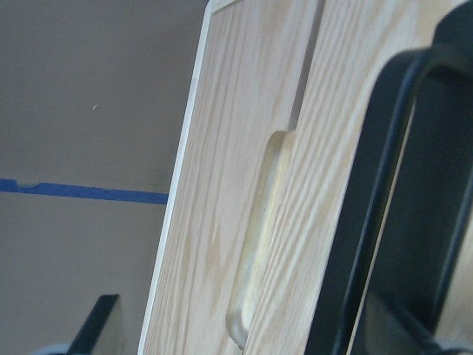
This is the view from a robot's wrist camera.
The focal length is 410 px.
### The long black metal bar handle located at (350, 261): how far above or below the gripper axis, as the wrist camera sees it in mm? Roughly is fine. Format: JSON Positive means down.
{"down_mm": -28}

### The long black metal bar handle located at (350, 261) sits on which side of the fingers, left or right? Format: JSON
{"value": "right"}

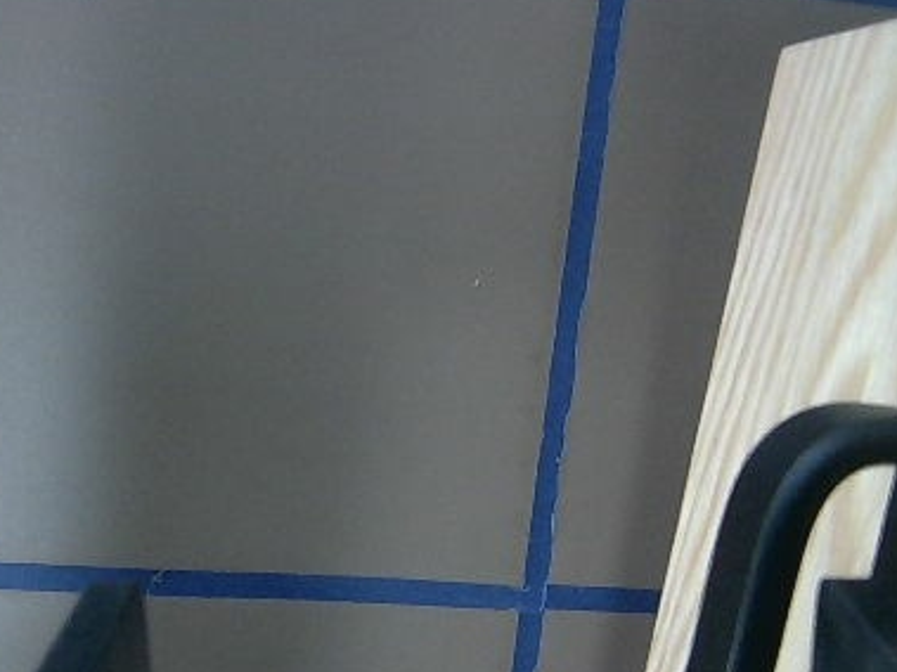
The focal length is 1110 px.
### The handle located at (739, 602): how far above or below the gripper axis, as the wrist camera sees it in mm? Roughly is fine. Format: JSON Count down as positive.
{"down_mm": -3}

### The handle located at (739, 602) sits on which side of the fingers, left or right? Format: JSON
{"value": "right"}

